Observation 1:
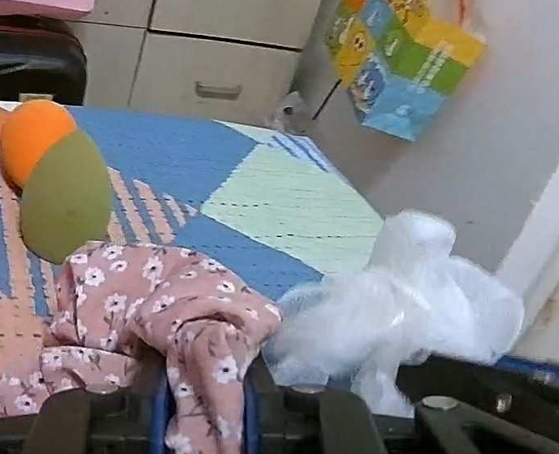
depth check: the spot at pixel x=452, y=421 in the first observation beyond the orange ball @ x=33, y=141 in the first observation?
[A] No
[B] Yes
A
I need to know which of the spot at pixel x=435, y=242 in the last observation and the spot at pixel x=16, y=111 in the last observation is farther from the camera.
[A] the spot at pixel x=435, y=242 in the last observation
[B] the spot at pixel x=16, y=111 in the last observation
B
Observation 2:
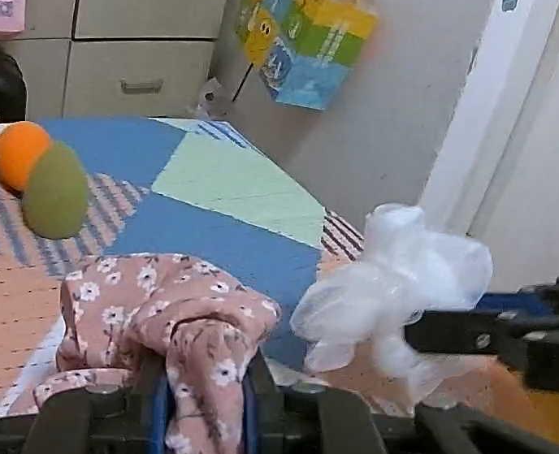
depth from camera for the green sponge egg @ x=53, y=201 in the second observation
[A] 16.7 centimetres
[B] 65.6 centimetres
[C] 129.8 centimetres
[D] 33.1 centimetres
D
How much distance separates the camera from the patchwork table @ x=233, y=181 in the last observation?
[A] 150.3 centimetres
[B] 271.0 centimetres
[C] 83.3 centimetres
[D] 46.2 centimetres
D
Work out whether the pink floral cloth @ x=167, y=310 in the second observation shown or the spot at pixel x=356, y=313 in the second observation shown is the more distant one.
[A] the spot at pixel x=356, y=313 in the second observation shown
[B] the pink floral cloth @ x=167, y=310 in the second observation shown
A
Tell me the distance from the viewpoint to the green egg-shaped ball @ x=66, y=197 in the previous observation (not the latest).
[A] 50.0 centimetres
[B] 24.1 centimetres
B
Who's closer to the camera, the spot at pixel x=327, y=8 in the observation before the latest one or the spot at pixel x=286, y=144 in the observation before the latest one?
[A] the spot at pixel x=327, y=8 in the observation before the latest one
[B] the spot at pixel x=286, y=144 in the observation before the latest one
B
